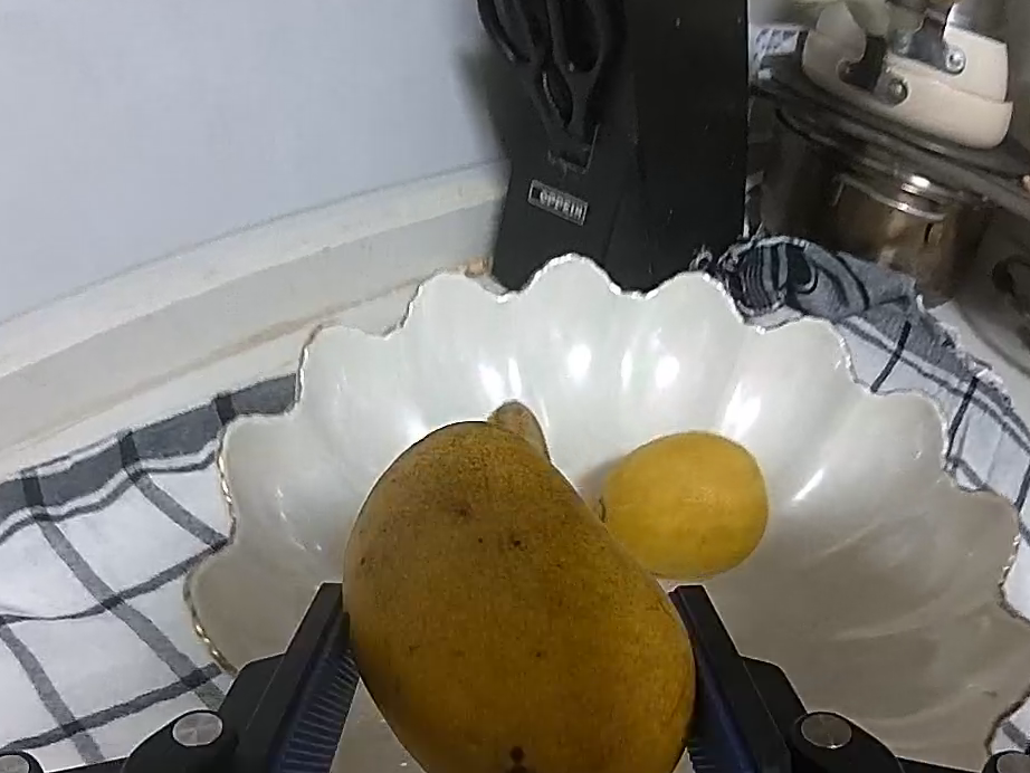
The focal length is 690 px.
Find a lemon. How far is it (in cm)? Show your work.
Position in the image: (687, 504)
Opposite edges: (654, 440), (721, 573)
Size in the image = sqrt((721 - 654)^2 + (573 - 440)^2) = 149 px
Real size ≈ 5.5 cm
Depth = focal length * real size / size in the image = 690 * 5.5 / 149 = 25.5 cm
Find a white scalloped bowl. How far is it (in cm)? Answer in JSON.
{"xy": [888, 593], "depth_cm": 24.1}
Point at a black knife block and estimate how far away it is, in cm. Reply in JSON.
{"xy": [620, 113], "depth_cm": 31.9}
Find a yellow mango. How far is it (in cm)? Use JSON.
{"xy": [514, 627], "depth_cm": 9.1}
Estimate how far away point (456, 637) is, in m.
0.09
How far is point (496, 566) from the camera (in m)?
0.10
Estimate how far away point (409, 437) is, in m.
0.28
